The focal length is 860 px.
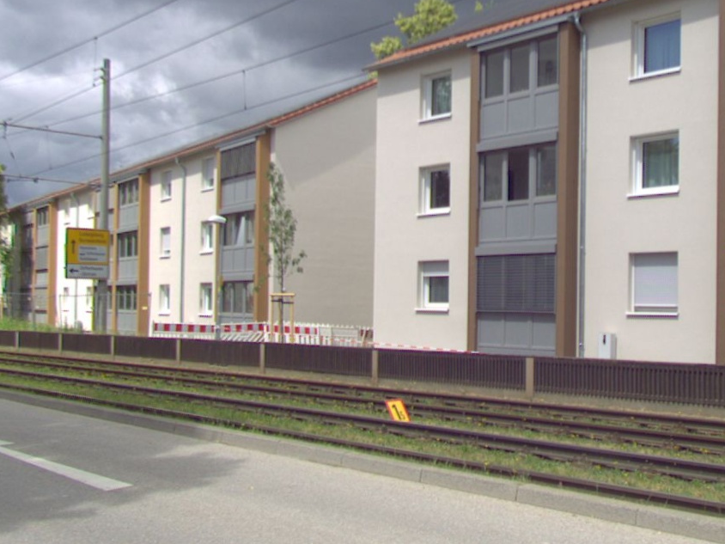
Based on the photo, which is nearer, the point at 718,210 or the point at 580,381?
the point at 580,381

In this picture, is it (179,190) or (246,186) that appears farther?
(179,190)

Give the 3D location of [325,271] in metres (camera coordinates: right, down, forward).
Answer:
(-1.30, -0.02, 33.39)

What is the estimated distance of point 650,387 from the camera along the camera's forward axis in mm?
12347

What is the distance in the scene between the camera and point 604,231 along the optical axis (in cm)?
1955

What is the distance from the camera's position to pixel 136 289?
140 feet

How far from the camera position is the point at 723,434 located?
10.7 metres

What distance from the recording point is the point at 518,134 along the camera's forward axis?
21.1 meters

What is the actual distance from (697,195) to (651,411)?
281 inches

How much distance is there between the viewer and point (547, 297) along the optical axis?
2021cm

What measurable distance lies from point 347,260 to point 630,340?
16582mm

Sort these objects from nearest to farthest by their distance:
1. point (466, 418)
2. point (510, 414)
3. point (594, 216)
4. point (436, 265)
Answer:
point (466, 418) → point (510, 414) → point (594, 216) → point (436, 265)

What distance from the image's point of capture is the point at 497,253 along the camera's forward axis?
2130cm

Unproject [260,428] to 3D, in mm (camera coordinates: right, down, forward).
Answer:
(-1291, 1987, 11343)

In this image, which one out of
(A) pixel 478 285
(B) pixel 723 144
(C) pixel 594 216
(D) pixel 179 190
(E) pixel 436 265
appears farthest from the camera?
(D) pixel 179 190

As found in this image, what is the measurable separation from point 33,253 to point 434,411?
51.6 m

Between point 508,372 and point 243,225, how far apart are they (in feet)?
75.5

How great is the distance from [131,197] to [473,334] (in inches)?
1044

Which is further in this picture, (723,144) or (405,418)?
(723,144)

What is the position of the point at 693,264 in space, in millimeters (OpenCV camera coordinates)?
(7120, -162, 17771)

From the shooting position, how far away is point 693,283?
17773mm

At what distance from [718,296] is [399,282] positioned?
10.2 m

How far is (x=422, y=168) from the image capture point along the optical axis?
24.3 meters
